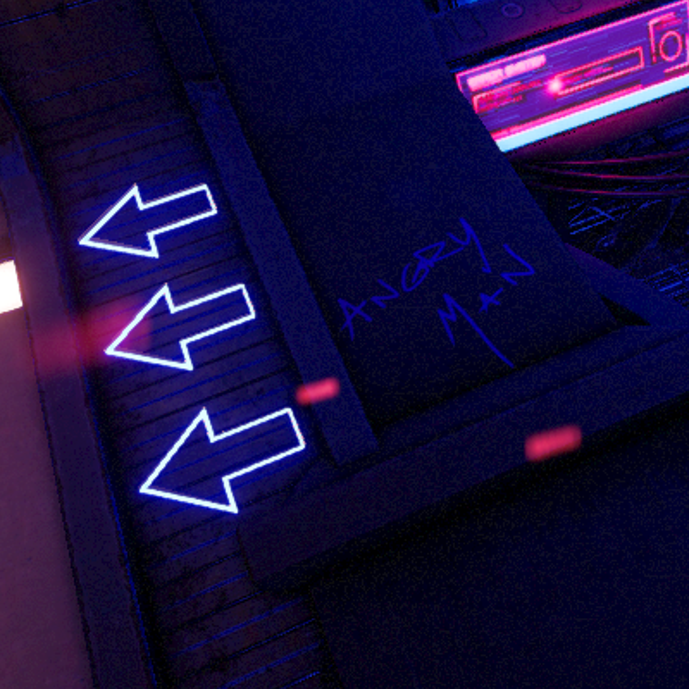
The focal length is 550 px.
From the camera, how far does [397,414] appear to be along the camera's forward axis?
4882mm

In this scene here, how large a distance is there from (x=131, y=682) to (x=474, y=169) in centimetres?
568

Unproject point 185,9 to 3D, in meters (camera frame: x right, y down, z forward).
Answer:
(-1.59, -3.43, 6.55)

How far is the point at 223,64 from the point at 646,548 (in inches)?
260

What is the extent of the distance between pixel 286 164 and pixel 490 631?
5223mm

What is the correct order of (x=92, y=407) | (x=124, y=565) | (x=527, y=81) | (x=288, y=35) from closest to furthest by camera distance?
(x=124, y=565), (x=92, y=407), (x=288, y=35), (x=527, y=81)

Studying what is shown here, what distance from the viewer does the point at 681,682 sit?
314 cm

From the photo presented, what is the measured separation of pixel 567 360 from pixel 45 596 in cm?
506

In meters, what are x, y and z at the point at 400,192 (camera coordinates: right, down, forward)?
(0.65, -1.60, 6.15)

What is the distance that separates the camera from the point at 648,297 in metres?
7.49

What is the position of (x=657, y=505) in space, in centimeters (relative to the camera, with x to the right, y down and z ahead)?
(234, 120, 373)

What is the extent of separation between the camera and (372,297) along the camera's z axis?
5529mm

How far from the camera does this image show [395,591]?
12.2ft

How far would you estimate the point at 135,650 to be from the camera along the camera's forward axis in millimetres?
3958

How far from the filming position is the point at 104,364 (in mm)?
5500

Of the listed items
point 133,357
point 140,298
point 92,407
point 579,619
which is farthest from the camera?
point 140,298

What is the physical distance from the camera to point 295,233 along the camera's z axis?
605 centimetres

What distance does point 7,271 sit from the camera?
722cm

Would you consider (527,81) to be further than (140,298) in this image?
Yes

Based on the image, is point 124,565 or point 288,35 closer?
point 124,565

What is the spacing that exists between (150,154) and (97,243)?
124 centimetres

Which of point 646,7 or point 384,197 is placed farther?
point 646,7

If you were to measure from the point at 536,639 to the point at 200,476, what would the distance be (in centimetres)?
299
